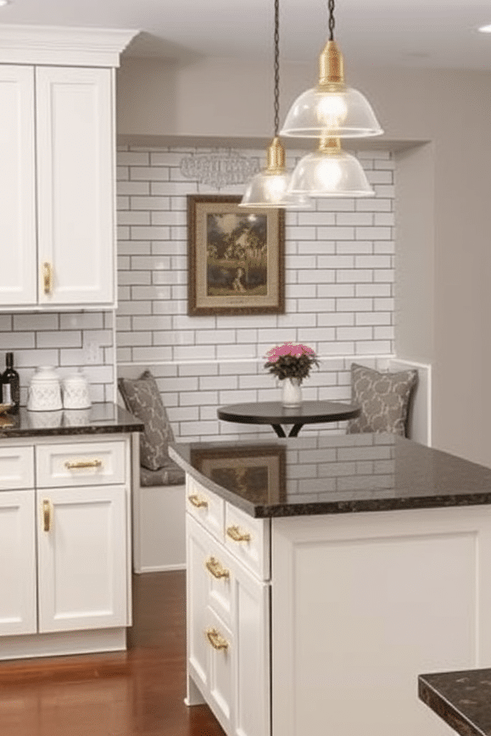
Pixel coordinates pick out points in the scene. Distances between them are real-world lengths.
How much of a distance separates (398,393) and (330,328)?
741 mm

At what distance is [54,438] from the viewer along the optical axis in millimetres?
5274

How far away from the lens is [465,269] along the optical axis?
6.37m

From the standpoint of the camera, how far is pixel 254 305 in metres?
7.04

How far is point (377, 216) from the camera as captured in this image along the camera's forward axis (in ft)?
23.3

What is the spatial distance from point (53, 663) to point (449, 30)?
3.02 m

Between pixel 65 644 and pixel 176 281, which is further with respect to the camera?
pixel 176 281

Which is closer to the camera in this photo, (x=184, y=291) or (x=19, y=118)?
(x=19, y=118)

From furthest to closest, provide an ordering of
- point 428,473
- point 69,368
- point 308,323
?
point 308,323 → point 69,368 → point 428,473

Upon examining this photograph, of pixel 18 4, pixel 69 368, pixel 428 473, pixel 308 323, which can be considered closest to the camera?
pixel 428 473

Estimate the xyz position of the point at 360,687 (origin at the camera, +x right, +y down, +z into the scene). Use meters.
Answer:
(0.31, 0.86, 3.52)

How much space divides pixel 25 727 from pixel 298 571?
1.54 metres

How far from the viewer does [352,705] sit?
3525 millimetres

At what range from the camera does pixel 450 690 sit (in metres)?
1.99

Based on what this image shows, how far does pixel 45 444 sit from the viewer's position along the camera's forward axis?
5.27 meters

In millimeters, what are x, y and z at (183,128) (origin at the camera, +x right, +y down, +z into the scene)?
(-284, -1103, 6048)

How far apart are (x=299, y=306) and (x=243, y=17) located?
92.1 inches

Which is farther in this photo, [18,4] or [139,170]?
[139,170]

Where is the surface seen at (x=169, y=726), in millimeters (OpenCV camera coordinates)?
(-258, 1216, 4472)

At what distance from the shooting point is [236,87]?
608 cm

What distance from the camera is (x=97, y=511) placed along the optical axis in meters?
5.35

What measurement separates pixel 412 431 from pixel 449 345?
1.70 ft

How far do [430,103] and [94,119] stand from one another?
1.71 meters
